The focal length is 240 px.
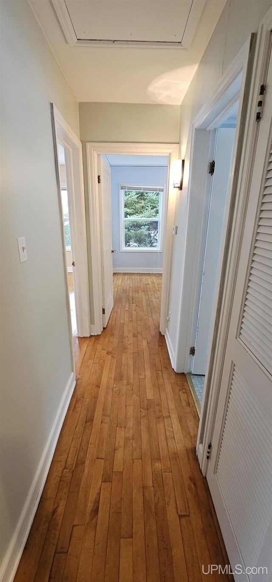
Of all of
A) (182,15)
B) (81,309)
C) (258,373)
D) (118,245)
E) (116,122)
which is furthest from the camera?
(118,245)

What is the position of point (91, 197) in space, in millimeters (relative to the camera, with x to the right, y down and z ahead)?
(-468, -979, 2494)

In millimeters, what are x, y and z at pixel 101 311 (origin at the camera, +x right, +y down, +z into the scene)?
(-427, 249, 2945)

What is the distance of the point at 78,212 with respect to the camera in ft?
8.03

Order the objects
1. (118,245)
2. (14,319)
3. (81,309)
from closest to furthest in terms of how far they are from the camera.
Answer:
(14,319) < (81,309) < (118,245)

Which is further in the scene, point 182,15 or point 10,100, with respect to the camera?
point 182,15

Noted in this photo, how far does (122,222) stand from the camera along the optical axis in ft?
18.9

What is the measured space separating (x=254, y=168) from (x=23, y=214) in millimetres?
959

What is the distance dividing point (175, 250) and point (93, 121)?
4.76ft

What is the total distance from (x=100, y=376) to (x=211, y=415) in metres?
1.22

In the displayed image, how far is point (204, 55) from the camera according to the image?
145cm

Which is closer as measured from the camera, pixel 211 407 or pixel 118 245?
pixel 211 407

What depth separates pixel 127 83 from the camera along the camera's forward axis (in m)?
1.86

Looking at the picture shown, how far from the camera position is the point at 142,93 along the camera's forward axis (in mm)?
2018

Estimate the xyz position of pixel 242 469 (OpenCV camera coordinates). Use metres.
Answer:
(0.41, 0.69, 0.92)

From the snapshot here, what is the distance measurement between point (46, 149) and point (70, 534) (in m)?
2.01

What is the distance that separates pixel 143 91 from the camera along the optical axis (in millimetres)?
1986

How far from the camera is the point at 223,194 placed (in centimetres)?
173

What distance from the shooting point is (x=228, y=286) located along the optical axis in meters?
1.04

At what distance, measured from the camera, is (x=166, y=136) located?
2.31m

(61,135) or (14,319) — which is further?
(61,135)

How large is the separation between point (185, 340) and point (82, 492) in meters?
1.27

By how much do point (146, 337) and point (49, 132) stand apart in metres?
2.22
